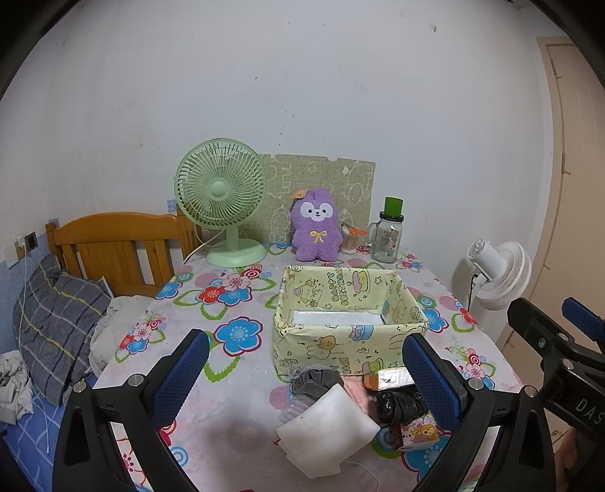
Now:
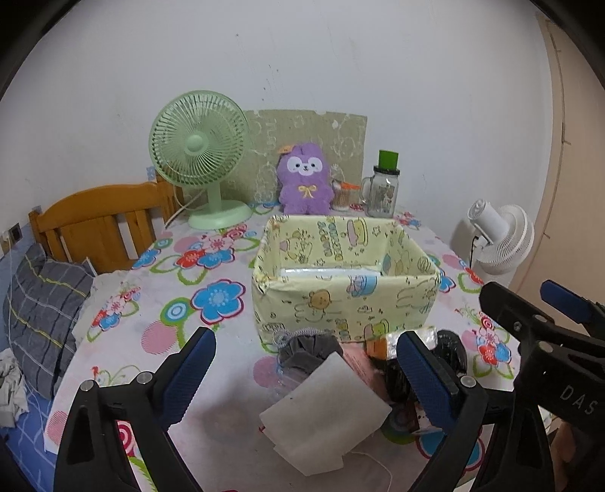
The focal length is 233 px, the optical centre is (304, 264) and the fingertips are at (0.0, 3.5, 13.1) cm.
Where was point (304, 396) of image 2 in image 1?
[312, 416]
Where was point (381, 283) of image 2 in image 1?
[377, 331]
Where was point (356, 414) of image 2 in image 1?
[353, 431]
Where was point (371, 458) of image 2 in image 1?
[362, 467]
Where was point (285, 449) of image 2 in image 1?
[295, 456]
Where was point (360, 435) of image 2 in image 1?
[355, 446]
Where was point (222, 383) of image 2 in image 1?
[242, 404]
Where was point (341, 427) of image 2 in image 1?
[340, 440]
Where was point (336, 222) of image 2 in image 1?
[343, 273]
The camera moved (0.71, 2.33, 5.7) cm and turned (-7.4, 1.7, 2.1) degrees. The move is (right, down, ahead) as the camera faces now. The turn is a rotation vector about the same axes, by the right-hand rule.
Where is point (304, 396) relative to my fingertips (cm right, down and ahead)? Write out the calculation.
Match in image 1: (312, 416)
Lens distortion: too large to triangulate
Estimated depth: about 16.1 cm
Right of the camera: about 0.0 cm
Down from the camera: about 10.3 cm
Offset = (right, down, depth) - fingertips = (0.0, 10.3, 16.1) - (0.0, 3.5, 13.1) = (0.0, 6.8, 3.0) cm
Between the fingers? no
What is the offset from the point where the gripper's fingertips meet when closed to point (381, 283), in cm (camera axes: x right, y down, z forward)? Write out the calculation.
Match in image 1: (377, 331)
Lens distortion: too large to triangulate
Estimated depth: about 21.0 cm
Right of the camera: about 7.2 cm
Down from the camera: about 1.8 cm
Offset = (right, down, depth) - fingertips = (7.2, 1.8, 21.0) - (0.0, 3.5, 13.1) = (7.2, -1.7, 7.9) cm
Between the fingers? no
